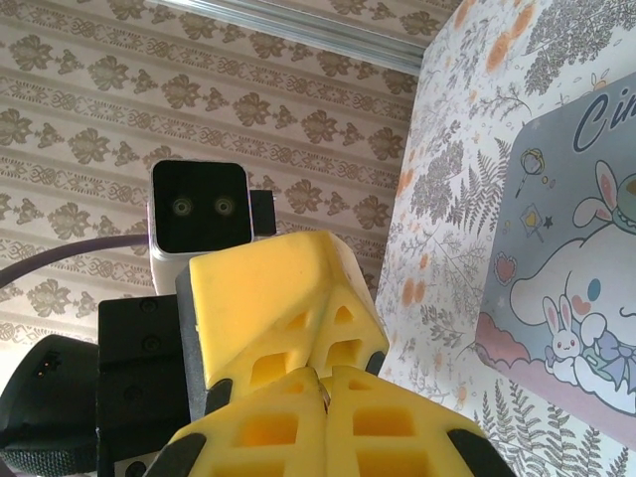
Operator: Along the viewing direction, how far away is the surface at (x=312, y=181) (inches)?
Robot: 29.8 in
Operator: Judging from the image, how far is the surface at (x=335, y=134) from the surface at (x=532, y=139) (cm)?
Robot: 59.7 cm
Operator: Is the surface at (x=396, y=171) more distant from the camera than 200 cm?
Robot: No
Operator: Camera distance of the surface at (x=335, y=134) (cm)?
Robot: 76.7 cm
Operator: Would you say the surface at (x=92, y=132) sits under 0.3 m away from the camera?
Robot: No
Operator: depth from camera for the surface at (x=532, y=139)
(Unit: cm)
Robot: 19.6 cm
